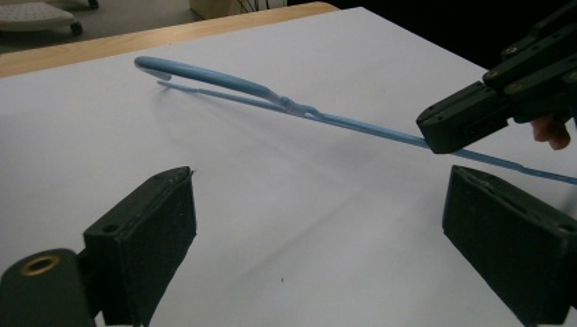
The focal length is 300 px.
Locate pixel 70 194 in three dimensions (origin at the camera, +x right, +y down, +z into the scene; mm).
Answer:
(-164, 23, 220)

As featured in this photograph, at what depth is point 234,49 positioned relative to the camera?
1.322ft

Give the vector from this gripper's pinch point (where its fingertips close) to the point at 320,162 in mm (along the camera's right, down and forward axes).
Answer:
(20, -8, 163)

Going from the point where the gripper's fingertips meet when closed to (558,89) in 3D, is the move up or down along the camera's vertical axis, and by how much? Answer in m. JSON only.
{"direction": "up", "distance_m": 0.042}

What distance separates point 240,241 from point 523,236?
0.574 feet

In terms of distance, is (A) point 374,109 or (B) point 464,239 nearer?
(B) point 464,239

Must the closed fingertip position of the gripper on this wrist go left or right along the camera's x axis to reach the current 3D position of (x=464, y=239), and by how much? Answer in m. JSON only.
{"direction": "right", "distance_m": 0.042}

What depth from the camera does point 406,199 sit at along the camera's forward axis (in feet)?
0.850

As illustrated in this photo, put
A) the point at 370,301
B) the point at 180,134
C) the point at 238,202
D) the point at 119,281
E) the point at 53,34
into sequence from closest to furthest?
the point at 119,281 < the point at 370,301 < the point at 238,202 < the point at 180,134 < the point at 53,34

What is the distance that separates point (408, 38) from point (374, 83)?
0.626 ft

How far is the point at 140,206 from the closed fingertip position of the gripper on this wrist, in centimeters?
6.2

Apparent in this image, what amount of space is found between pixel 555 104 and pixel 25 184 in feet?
1.109

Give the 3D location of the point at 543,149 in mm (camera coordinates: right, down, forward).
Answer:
(292, -17, 336)

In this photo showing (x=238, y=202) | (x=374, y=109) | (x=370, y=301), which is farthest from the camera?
(x=374, y=109)

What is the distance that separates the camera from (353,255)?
216mm

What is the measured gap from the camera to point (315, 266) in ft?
0.678

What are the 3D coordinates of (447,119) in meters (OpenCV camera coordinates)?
(0.086, -0.024, 0.160)

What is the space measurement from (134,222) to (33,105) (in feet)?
1.006

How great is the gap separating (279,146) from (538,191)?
257 millimetres

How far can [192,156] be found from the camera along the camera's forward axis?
26.2cm

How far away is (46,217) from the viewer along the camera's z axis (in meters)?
0.205

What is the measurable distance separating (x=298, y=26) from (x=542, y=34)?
0.378m

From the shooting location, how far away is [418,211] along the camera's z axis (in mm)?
251

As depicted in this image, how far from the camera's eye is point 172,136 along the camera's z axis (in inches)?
10.79

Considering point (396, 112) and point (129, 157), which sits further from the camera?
point (396, 112)

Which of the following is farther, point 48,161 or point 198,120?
point 198,120

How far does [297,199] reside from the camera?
0.801 feet
